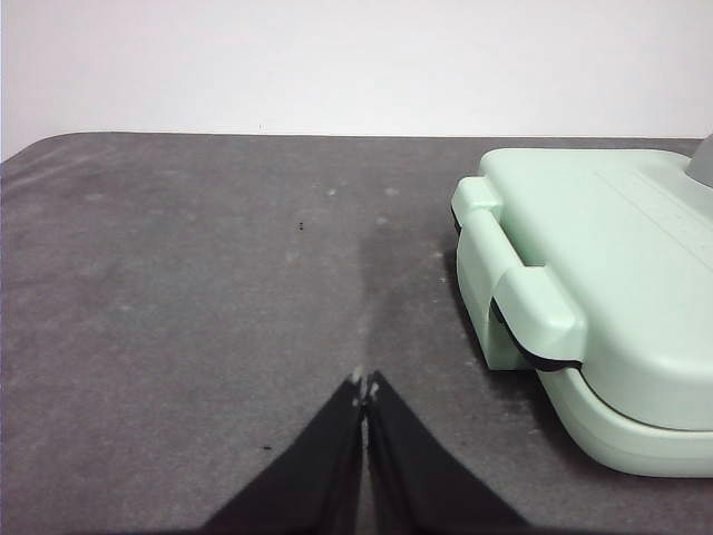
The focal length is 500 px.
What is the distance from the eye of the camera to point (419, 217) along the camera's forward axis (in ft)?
1.595

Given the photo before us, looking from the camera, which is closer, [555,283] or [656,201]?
[555,283]

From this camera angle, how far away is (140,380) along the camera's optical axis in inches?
11.50

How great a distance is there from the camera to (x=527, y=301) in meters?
0.236

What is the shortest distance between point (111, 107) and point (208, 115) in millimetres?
123

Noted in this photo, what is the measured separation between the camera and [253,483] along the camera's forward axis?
0.076 m

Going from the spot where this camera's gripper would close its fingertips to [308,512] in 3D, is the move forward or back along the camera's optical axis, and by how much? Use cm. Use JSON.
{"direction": "back", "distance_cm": 5.4}

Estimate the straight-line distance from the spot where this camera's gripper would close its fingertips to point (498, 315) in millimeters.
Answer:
155

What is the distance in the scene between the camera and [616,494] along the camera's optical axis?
240mm

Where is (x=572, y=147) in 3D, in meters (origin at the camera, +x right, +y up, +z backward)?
(0.274, 0.159, -0.673)

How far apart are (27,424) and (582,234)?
30.7 centimetres

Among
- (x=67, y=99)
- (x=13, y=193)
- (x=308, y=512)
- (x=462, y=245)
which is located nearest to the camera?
(x=308, y=512)

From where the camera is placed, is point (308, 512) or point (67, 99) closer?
point (308, 512)

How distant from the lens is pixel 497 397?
29.0 centimetres

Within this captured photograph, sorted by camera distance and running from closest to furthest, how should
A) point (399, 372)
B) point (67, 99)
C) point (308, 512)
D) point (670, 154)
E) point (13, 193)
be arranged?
point (308, 512) → point (399, 372) → point (670, 154) → point (13, 193) → point (67, 99)

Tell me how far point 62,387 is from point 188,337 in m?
0.073

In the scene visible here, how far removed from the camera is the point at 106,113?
26.25 inches

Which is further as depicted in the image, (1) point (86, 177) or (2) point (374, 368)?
(1) point (86, 177)

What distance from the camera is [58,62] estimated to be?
0.631 m

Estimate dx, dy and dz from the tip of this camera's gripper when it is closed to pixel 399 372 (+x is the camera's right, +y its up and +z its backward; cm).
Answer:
(2.0, -3.4, -18.2)

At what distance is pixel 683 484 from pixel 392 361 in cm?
16.0

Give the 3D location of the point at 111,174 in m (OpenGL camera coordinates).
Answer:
(-0.276, 0.102, -0.556)

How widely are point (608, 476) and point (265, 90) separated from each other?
59.0cm

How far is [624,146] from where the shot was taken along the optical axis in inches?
26.56

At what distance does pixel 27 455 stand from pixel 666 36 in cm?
80.2

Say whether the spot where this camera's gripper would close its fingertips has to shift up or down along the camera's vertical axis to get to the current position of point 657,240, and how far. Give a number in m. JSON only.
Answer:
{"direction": "up", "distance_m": 0.044}

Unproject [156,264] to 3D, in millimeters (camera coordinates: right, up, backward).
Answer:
(-164, 3, -399)
